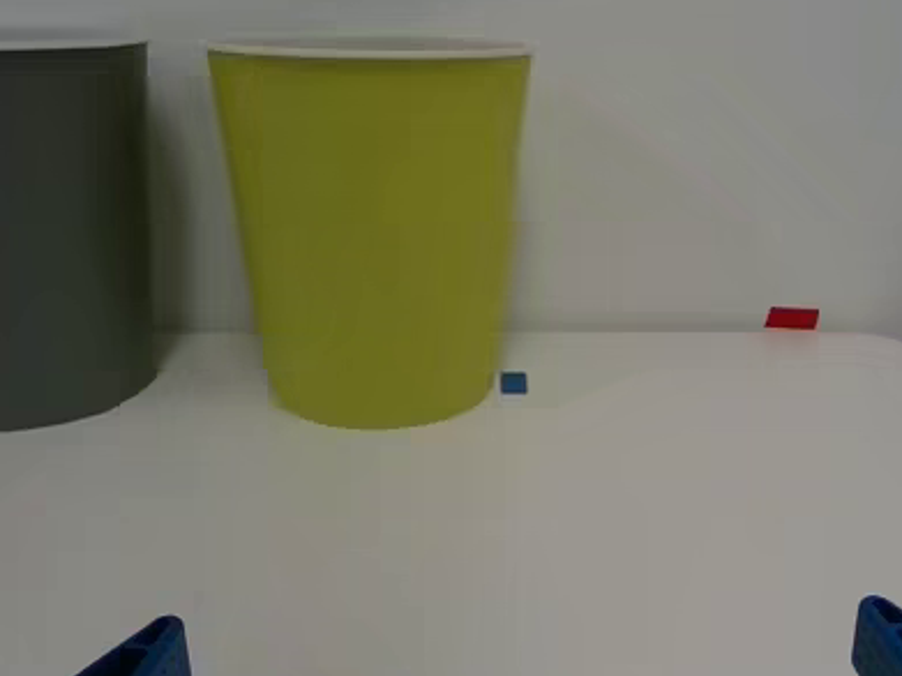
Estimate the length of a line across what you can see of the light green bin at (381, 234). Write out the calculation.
True size: about 17.5 cm
Edge pixels: (238, 234), (515, 234)
Size in pixels = 515 - 238 = 277 px
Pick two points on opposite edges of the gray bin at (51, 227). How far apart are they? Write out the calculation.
True size: about 23.2 cm
Edge pixels: (65, 40), (65, 421)
Size in pixels = 421 - 40 = 381 px
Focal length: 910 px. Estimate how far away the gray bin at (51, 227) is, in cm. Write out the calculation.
Depth = focal length * true size / size in pixels = 910 * 23.2 / 381 = 55.4 cm
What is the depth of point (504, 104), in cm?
52.9
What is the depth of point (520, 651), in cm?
38.9
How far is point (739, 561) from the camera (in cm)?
45.6
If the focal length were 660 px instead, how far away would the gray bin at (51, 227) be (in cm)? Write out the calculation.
Depth = focal length * true size / size in pixels = 660 * 23.2 / 381 = 40.2 cm
